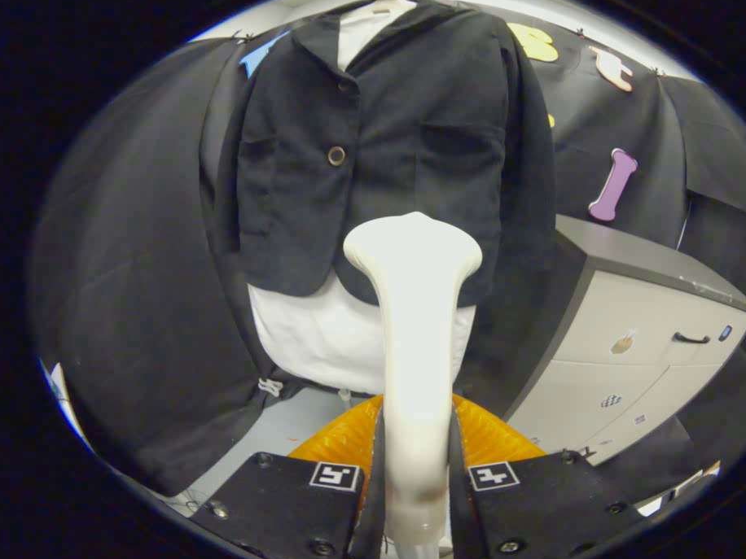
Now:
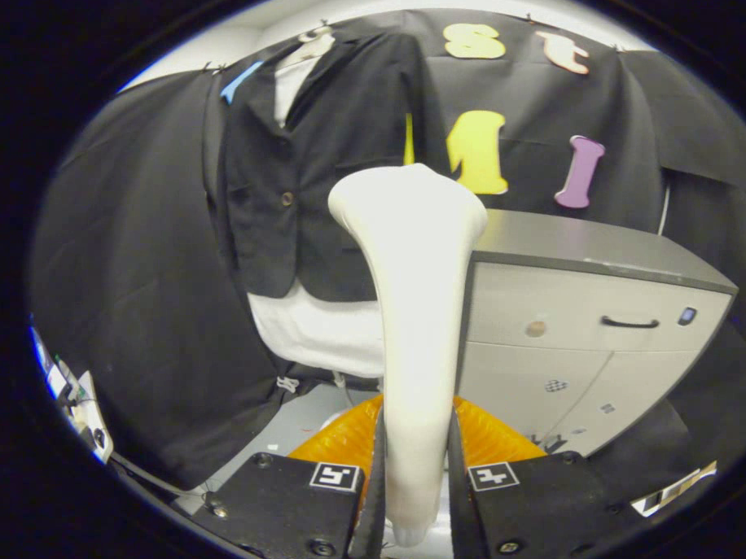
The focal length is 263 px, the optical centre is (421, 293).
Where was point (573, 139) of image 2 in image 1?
[614, 152]
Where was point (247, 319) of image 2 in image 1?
[232, 312]
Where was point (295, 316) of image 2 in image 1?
[321, 323]
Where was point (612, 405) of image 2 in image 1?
[644, 416]
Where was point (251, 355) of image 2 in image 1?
[232, 352]
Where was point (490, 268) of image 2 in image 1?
[604, 276]
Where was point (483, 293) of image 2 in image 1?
[590, 303]
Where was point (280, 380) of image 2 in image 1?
[262, 382]
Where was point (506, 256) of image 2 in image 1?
[619, 265]
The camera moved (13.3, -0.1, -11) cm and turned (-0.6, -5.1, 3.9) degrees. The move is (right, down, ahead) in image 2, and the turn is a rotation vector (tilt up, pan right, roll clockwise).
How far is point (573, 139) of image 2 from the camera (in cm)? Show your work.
Same point in image 1: (614, 152)
Lens distortion: too large to triangulate
Estimated depth ≈ 60.2 cm
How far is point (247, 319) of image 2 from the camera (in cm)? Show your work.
Same point in image 1: (232, 312)
Lens distortion: too large to triangulate
Estimated depth ≈ 100.8 cm
